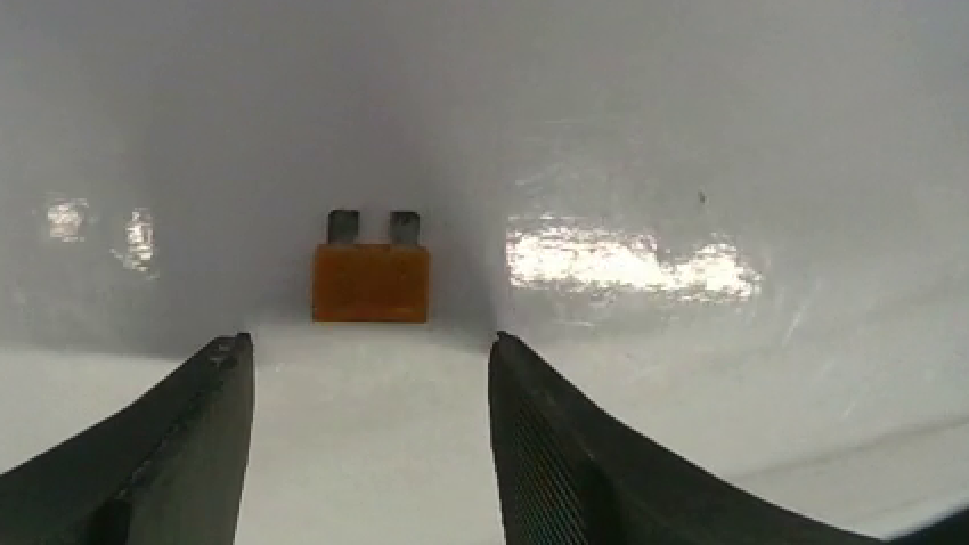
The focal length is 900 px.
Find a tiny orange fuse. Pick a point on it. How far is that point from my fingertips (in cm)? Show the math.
Where the fingertips would meet: pixel (332, 346), depth: about 15.0 cm
Tiny orange fuse: pixel (365, 281), depth: about 14.4 cm
Forward = object depth - fingertip depth = 14.4 - 15.0 = -0.6 cm
Right of the fingertips: about 0.6 cm
Down from the fingertips: about -1.1 cm
Straight-line distance = sqrt(forward^2 + right^2 + down^2) = sqrt((-0.6)^2 + 0.6^2 + (-1.1)^2) = 1.4 cm
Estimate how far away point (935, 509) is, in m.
0.178
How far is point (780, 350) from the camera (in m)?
0.158
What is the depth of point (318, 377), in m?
0.157
